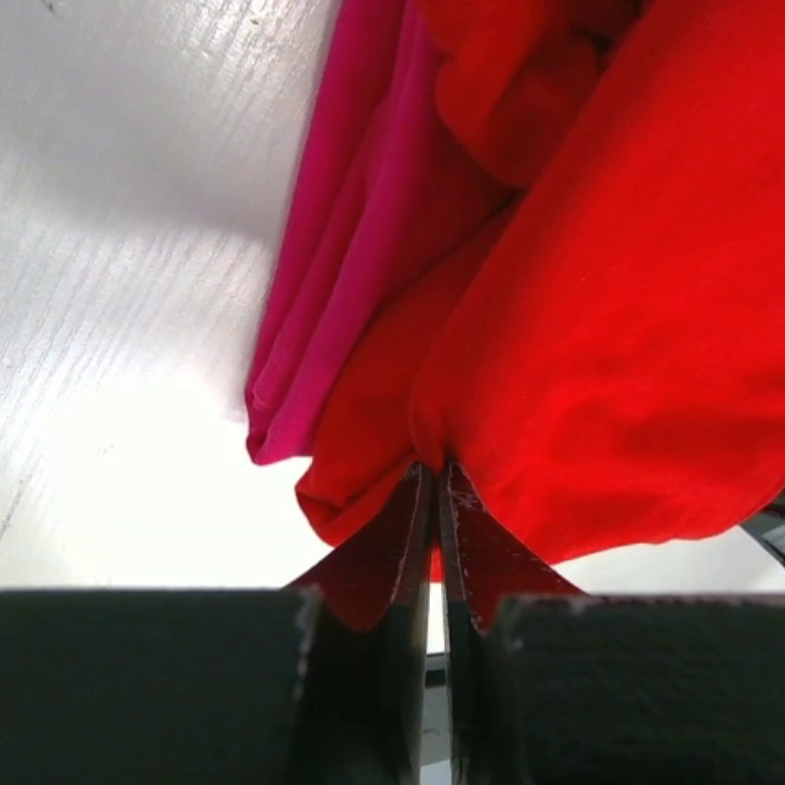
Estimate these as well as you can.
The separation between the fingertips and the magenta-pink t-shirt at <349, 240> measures 0.056 metres.
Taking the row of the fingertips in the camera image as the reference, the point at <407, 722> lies below it.
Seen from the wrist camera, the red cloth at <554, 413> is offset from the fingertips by 0.028 metres right.
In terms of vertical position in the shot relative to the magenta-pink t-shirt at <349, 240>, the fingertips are further down.
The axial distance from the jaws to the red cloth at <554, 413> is 0.014 metres.
